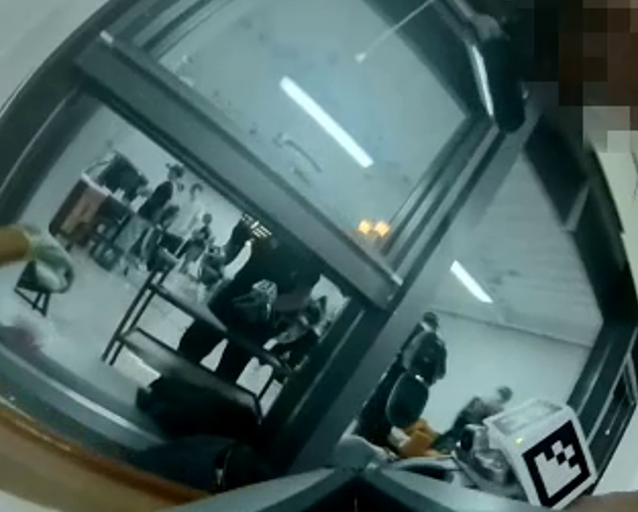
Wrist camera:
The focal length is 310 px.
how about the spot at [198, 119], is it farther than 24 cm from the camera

yes

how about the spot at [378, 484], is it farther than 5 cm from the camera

yes

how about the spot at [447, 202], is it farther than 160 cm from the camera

no

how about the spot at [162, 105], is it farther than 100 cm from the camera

no

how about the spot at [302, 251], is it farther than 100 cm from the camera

no

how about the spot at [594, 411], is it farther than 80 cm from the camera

yes

